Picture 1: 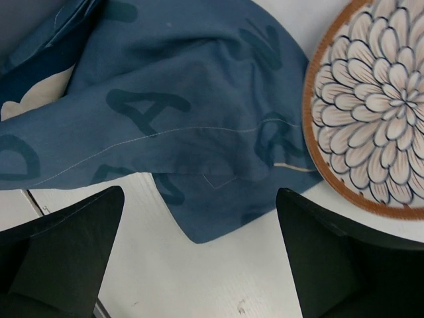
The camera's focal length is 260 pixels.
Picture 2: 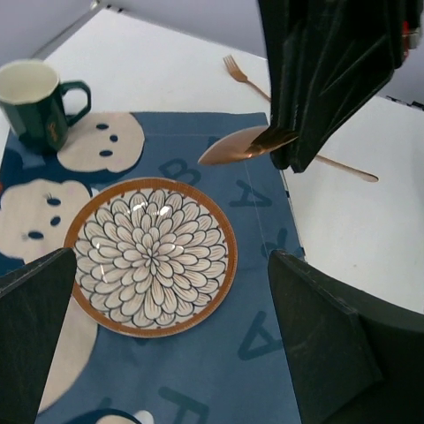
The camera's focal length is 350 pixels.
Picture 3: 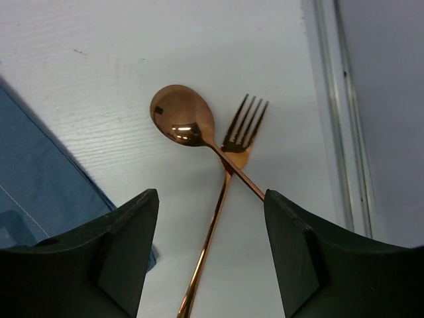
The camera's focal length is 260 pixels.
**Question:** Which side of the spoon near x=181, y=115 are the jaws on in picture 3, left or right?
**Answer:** right

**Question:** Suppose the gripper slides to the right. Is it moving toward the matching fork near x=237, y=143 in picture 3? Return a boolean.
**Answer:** true

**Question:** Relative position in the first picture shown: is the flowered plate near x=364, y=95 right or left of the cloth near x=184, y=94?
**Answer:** right

